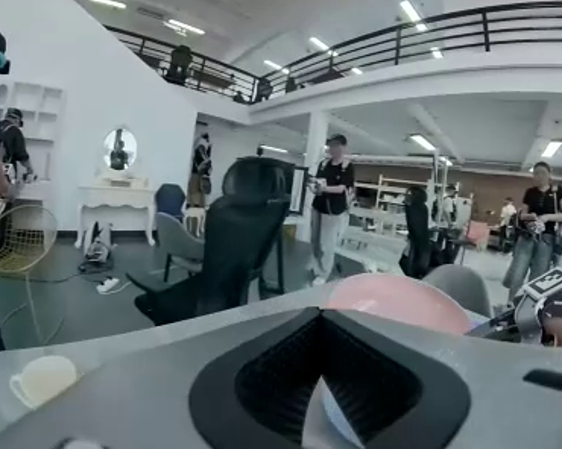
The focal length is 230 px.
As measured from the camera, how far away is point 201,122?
15.310 feet

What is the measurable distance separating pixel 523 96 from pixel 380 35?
231.8cm

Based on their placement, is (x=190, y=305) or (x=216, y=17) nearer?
(x=190, y=305)

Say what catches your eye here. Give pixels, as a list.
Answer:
- pink plate [394,298]

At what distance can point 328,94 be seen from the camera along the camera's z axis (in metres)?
3.307

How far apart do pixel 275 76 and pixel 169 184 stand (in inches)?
148.10

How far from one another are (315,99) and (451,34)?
236.7cm

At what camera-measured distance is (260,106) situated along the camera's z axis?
4706mm

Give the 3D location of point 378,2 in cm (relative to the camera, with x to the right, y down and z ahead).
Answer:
(192.5, -477.0, 326.4)

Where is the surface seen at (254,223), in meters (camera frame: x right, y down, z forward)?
(-0.101, -0.002, 0.874)

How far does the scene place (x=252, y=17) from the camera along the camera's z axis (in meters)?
4.736

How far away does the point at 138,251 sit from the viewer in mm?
2734

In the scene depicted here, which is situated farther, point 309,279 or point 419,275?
point 309,279

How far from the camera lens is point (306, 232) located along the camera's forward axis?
4.054 meters

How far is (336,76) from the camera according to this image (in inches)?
139.14

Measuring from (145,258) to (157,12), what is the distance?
634.8 centimetres

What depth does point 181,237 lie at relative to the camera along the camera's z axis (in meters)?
1.424

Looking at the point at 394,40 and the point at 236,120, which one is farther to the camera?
the point at 236,120
